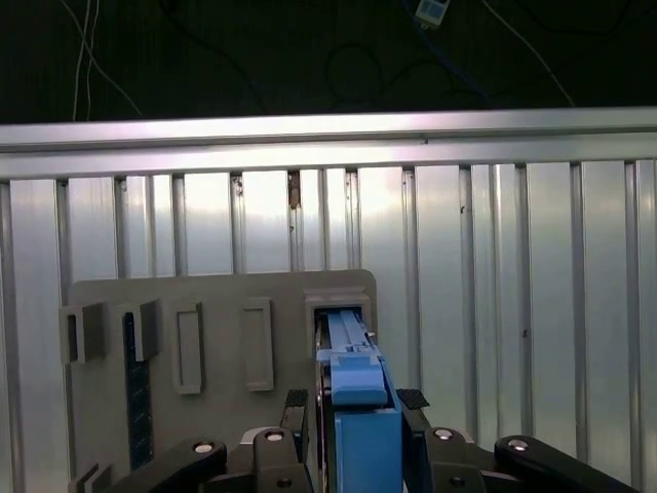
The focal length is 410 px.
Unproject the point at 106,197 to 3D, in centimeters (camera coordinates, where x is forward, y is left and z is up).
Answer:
(27.9, 15.2, 3.7)

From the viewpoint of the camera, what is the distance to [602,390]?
28.7 centimetres

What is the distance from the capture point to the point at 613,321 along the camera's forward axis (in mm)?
287

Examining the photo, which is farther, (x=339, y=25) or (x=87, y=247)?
(x=339, y=25)

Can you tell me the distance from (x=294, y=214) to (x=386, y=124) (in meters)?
0.089

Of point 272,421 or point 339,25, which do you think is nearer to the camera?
point 272,421

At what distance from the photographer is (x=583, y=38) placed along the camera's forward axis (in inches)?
42.79

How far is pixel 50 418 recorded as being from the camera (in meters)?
0.280

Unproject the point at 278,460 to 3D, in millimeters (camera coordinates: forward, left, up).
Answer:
(102, 12, -53)

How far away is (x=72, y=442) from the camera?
11.06 inches

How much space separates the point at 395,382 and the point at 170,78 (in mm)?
1070

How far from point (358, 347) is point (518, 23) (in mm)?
1237

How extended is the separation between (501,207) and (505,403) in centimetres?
13.8

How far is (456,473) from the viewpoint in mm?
95

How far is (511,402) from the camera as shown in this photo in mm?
286

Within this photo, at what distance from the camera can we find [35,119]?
1.083 m

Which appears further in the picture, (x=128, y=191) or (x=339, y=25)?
(x=339, y=25)

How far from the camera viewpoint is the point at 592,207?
0.285 m

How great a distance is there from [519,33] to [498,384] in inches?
44.05

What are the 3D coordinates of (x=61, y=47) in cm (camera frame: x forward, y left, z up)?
(108.0, 71.0, 54.5)

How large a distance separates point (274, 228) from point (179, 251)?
6.8 centimetres
